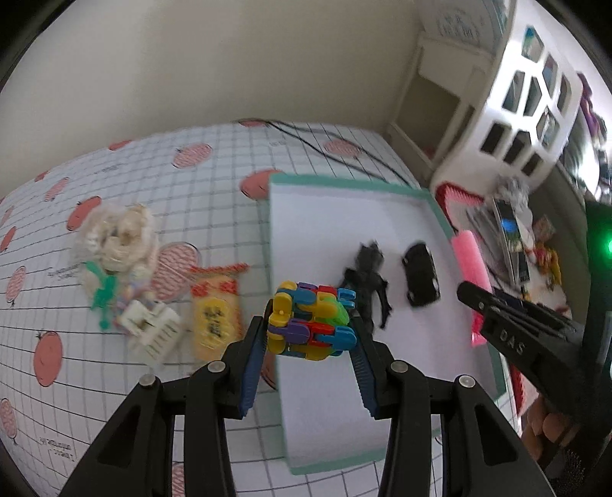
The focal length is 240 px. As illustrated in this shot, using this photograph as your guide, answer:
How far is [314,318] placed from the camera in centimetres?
10.4

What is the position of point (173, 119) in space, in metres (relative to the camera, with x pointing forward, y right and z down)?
(0.400, -0.300, -0.328)

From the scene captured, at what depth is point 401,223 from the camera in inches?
11.45

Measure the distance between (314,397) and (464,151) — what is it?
0.38 m

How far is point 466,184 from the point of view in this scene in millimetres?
344

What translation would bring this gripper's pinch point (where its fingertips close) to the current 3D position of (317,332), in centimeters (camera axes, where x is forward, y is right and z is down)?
(-3.1, 0.6, -0.5)

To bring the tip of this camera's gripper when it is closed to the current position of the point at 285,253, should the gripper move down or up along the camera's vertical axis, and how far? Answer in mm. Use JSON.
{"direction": "up", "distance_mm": 44}

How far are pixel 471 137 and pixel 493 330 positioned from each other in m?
0.30

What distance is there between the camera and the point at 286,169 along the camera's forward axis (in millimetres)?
320

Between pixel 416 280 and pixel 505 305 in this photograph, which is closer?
pixel 505 305

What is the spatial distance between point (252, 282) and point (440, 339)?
0.20 m

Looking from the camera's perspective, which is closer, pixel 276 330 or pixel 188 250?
pixel 276 330

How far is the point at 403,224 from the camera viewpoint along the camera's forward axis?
0.29 meters

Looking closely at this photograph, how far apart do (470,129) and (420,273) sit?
23.9 centimetres

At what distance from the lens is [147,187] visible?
267 millimetres

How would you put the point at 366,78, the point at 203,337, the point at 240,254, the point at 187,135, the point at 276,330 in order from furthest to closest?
1. the point at 366,78
2. the point at 187,135
3. the point at 240,254
4. the point at 203,337
5. the point at 276,330

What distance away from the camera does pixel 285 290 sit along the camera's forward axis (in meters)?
0.11

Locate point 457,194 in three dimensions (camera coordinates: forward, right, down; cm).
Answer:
(34.8, 27.7, -12.5)

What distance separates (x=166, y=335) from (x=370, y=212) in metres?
0.27

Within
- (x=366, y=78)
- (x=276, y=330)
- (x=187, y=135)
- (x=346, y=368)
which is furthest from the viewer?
(x=366, y=78)

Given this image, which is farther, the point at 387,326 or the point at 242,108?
the point at 242,108

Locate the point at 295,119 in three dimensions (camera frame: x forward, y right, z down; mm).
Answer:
(480, -21, -339)

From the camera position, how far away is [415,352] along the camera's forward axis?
0.20 meters

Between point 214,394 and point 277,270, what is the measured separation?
6.46 inches

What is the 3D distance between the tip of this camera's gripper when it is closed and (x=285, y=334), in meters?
0.03

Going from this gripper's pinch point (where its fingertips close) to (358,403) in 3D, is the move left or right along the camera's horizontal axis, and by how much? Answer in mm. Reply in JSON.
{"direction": "right", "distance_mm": 45}

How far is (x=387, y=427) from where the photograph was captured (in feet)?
0.52
